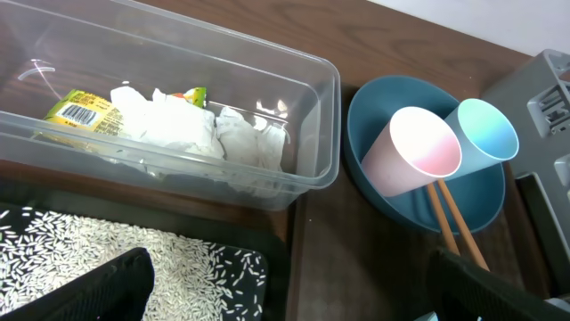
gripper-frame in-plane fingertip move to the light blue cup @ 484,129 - right by 0.229 meters, then down by 0.042 meters
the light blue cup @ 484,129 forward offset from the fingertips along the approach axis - 0.245 meters
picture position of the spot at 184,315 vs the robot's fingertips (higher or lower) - lower
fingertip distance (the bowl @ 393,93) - 0.338 meters
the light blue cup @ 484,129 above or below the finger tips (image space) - above
